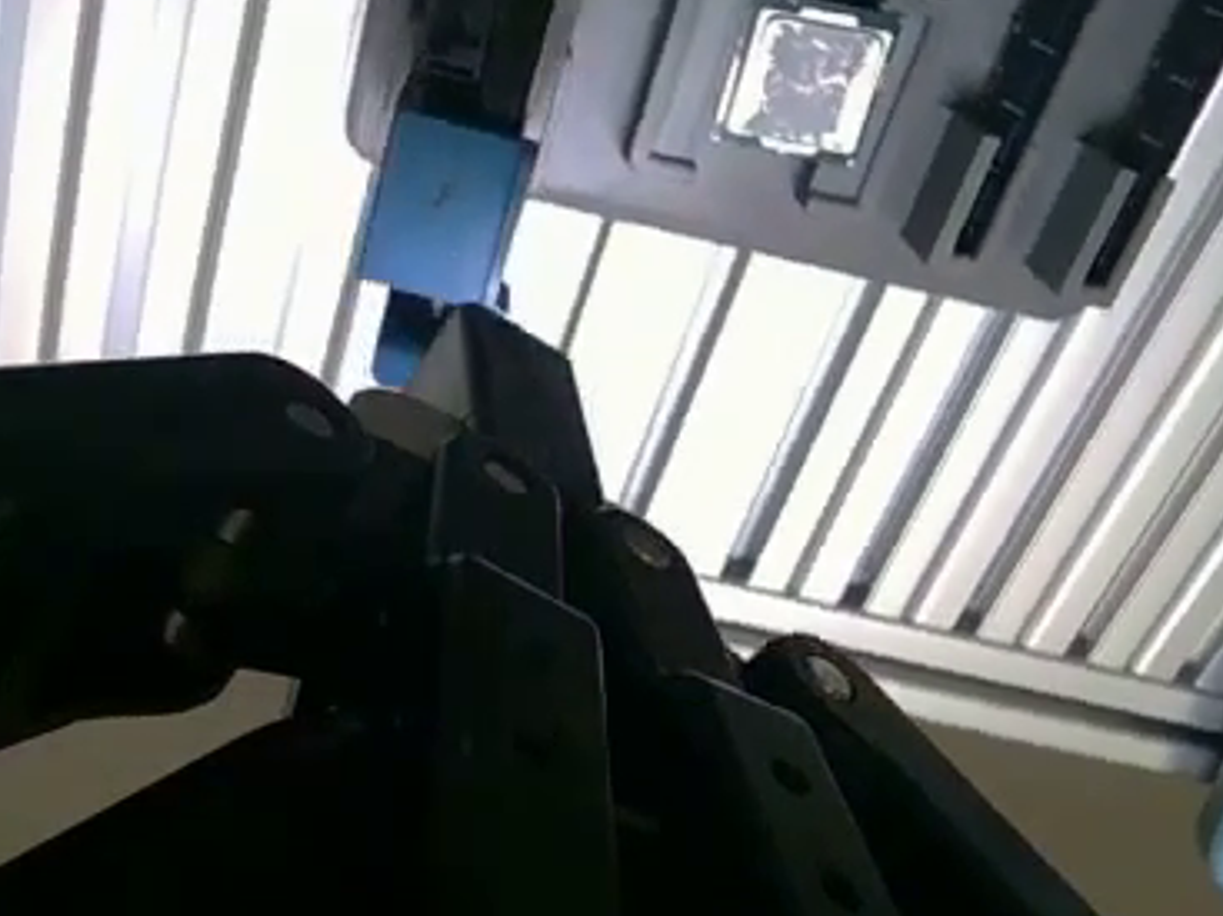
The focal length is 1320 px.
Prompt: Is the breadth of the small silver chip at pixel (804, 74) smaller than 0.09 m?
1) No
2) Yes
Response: 2

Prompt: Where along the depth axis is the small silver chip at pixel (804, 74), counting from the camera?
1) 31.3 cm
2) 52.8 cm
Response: 1

